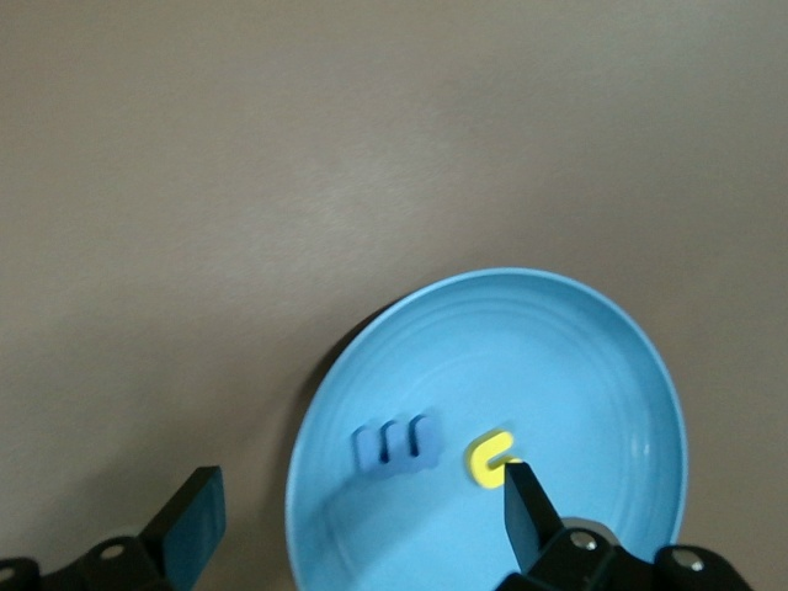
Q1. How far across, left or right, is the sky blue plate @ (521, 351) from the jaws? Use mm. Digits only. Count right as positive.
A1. 73

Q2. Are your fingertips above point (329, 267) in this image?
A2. no

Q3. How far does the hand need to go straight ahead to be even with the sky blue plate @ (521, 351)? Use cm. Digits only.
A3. 7.3

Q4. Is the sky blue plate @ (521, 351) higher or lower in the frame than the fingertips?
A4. higher

